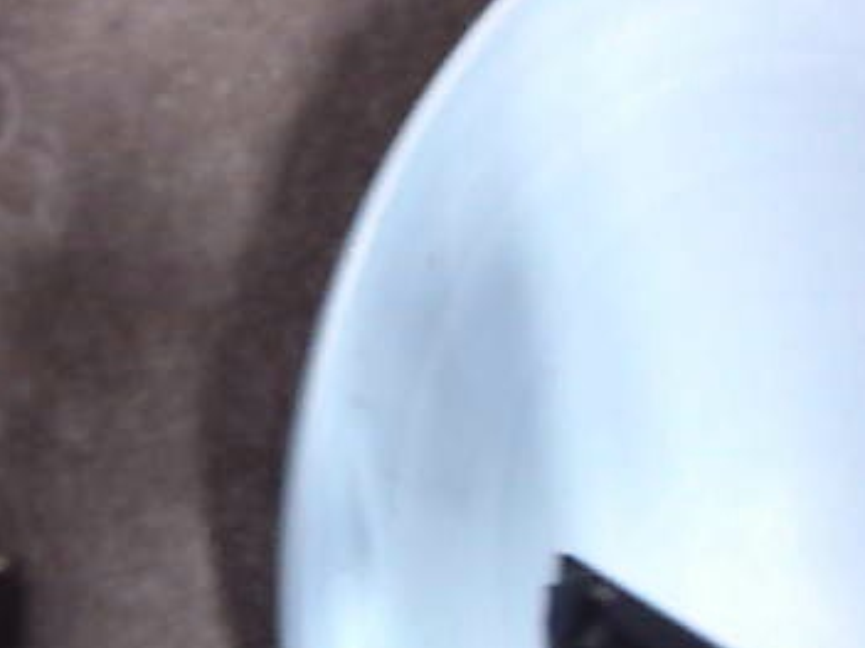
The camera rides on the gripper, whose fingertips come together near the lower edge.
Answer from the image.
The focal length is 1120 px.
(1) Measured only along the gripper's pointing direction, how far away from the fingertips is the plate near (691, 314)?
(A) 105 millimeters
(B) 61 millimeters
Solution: B
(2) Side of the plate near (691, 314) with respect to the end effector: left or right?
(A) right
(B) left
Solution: A
